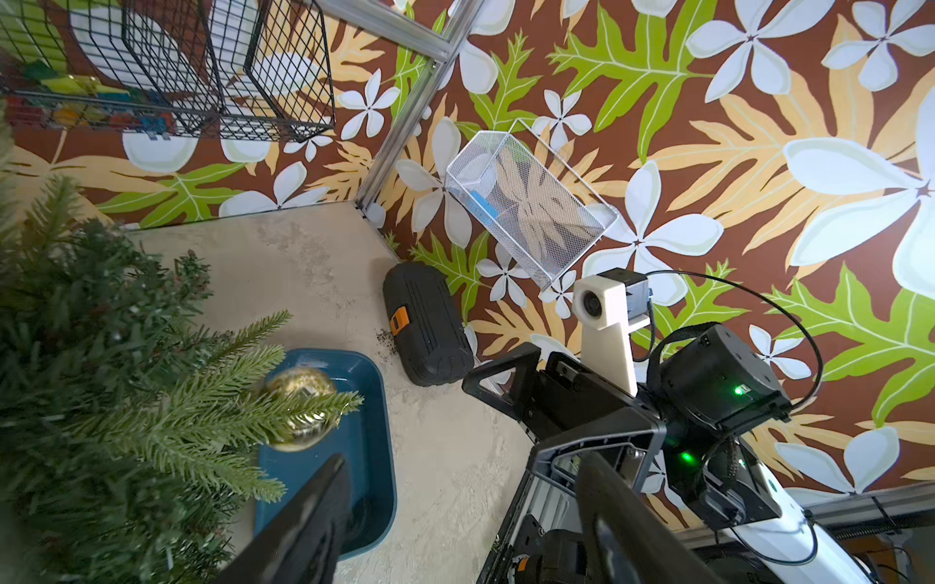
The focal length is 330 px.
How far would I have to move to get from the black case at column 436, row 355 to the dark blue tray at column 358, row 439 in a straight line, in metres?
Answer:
0.185 m
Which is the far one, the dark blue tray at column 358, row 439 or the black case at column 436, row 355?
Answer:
the black case
